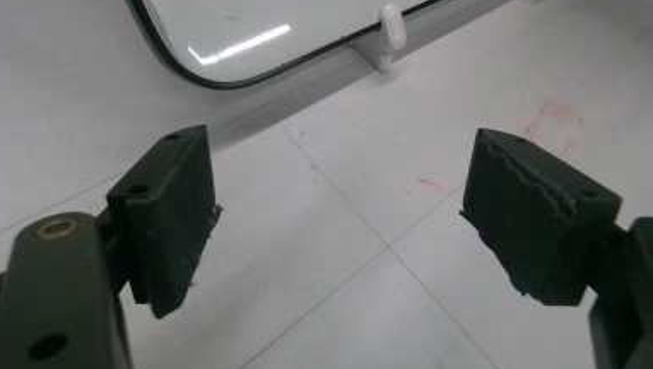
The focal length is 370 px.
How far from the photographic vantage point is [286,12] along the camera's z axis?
16.0 centimetres

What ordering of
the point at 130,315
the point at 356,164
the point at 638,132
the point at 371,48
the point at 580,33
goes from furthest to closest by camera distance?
the point at 580,33 > the point at 638,132 > the point at 371,48 > the point at 356,164 > the point at 130,315

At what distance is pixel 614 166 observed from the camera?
0.21 meters

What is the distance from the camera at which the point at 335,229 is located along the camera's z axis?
161 millimetres

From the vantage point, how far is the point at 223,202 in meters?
0.16

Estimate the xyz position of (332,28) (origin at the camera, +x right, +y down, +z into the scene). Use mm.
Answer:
(3, -74, 176)

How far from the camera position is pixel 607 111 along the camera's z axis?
0.24 m

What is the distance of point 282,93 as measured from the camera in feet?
0.64

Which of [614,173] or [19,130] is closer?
[19,130]

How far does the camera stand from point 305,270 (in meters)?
0.15

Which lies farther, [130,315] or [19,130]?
[19,130]

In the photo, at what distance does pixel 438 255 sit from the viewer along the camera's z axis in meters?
0.16

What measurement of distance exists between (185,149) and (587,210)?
0.09 meters

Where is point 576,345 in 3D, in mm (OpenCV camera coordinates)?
(105, 68, 156)

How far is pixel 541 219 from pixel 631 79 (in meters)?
0.26

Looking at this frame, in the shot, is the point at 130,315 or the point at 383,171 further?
the point at 383,171

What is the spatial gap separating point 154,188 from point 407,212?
4.80 inches

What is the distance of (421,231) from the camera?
169mm

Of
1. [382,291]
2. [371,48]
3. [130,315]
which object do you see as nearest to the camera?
[130,315]

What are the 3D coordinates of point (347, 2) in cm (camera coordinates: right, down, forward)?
(1.0, -8.7, 17.8)

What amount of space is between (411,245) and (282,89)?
0.10m

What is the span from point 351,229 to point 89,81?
0.14 metres

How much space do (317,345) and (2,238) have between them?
0.12 m
